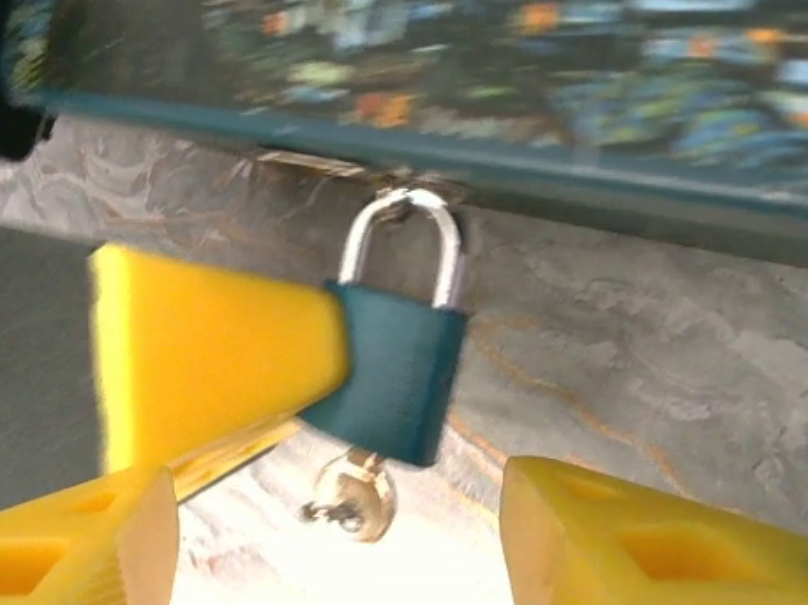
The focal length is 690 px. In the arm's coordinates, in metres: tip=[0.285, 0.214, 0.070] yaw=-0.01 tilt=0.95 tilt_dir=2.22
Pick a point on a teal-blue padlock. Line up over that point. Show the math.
Teal-blue padlock: at (389, 410)
Going straight down, the gripper lands at: (390, 486)
Offset right in the picture ≈ 0.000 m
Offset up in the picture ≈ 0.011 m
Picture right, in the arm's axes = (cos(yaw), sin(yaw)) = (cos(-0.01), sin(-0.01)) = (1.000, -0.010)
Picture up, in the arm's axes = (-sin(yaw), cos(yaw)) = (0.010, 1.000)
Move = offset right * picture right + offset up * picture up = 0.000 * (1.000, -0.010) + 0.011 * (0.010, 1.000) = (0.000, 0.011) m
Target = tip + move = (0.285, 0.214) + (0.000, 0.011) = (0.285, 0.225) m
Length of the move = sqrt(0.000^2 + 0.011^2) = 0.011 m
Lined up before moving (within 0.02 m)? 0.011 < 0.02, so yes
